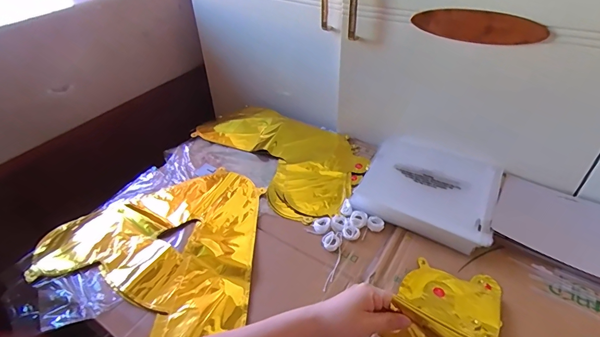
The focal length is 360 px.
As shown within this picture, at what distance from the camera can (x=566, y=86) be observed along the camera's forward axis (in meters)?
0.572

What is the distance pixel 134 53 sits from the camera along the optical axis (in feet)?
3.611

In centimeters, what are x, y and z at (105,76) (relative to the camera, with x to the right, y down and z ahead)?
(-56.7, -26.7, 102.2)

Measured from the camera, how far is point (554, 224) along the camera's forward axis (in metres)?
0.611

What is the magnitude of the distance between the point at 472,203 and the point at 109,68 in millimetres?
1006

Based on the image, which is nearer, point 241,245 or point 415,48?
point 241,245

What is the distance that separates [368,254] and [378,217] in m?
0.073

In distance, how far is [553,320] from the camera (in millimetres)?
498

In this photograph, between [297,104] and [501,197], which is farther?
[297,104]

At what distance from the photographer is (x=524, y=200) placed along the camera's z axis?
25.33 inches

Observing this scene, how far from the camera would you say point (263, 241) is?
60.7 cm

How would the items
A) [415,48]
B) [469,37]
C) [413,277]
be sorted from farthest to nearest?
[415,48], [469,37], [413,277]

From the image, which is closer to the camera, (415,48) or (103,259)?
(103,259)

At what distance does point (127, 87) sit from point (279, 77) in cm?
49.5

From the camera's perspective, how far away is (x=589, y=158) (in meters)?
0.613

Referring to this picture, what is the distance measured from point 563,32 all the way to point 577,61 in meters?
0.049

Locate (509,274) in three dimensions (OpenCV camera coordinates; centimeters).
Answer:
(30.7, 15.5, 55.1)

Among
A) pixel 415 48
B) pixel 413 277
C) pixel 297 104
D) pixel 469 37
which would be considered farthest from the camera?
pixel 297 104

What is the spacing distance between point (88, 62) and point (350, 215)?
80.3 cm

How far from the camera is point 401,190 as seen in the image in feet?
2.165

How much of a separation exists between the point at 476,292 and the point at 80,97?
1043 millimetres

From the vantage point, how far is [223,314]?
0.505m

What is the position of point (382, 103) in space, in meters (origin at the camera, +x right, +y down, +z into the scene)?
(0.173, -0.137, 0.762)
